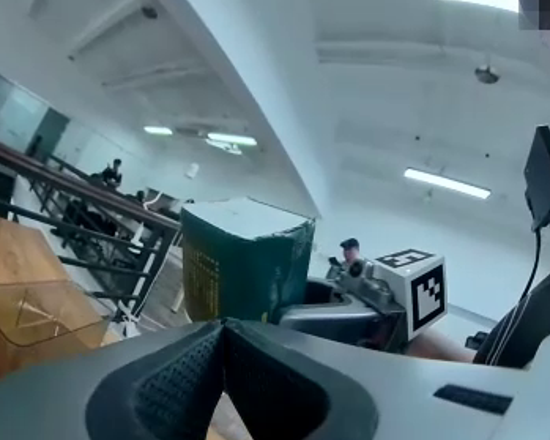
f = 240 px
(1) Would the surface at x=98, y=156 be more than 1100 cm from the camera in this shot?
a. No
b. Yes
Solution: a
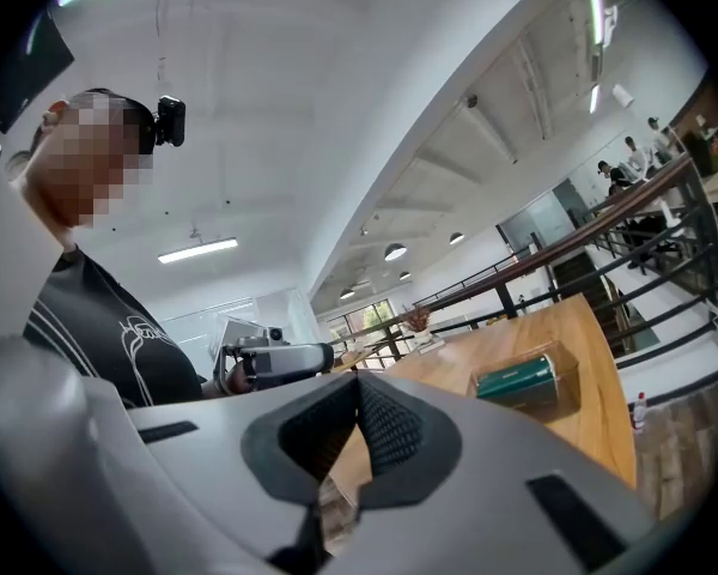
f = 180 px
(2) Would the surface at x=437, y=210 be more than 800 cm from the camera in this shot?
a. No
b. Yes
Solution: a
